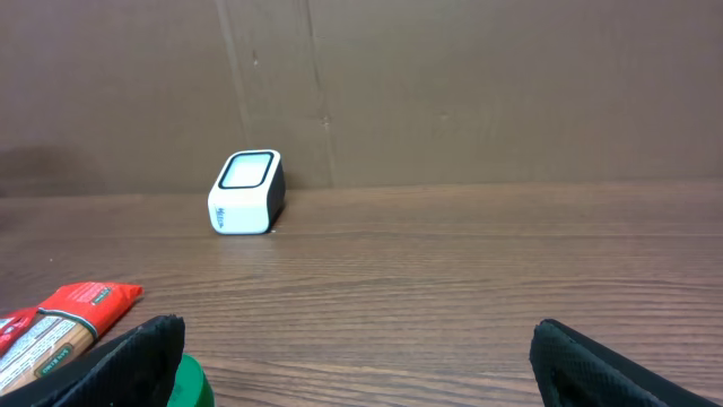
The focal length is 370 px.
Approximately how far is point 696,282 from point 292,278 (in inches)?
16.19

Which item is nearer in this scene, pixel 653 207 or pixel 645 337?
pixel 645 337

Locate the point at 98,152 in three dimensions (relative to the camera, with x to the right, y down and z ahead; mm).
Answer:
(-509, -98, 713)

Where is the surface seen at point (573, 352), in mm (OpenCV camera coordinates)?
(45, 32, 77)

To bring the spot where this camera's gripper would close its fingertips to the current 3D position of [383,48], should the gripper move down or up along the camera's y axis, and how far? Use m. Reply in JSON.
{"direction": "up", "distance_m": 0.263}

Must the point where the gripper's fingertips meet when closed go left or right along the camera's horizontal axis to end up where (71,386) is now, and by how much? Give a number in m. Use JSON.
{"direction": "left", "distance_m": 0.048}

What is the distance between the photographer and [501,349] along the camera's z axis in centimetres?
30.5

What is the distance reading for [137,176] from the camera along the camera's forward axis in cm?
72.1

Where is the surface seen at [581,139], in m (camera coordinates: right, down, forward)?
(0.336, -0.094, 0.548)

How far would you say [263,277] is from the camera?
0.43 meters

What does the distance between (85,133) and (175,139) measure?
7.67 inches

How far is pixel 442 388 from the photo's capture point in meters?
0.28

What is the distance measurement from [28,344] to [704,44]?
32.43 inches

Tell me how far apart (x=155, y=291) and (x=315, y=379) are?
0.24 metres

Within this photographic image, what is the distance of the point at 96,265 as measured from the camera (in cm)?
49.5

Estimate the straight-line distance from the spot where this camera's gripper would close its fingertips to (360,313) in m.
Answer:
0.28

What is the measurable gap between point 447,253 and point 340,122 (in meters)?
0.29

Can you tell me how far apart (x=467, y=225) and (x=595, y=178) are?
247mm

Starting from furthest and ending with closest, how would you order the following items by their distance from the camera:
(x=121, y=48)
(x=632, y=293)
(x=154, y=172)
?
1. (x=154, y=172)
2. (x=121, y=48)
3. (x=632, y=293)

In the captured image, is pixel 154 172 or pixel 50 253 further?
pixel 154 172

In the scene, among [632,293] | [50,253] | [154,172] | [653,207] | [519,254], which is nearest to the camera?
[632,293]

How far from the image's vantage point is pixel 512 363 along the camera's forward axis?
0.29 metres

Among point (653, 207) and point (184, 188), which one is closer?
point (653, 207)

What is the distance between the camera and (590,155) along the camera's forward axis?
55.5 centimetres

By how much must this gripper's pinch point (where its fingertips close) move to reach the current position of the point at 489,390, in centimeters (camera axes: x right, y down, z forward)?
(9.9, 10.7, 17.9)

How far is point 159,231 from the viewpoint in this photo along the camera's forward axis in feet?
1.86

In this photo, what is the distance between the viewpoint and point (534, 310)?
34.2cm
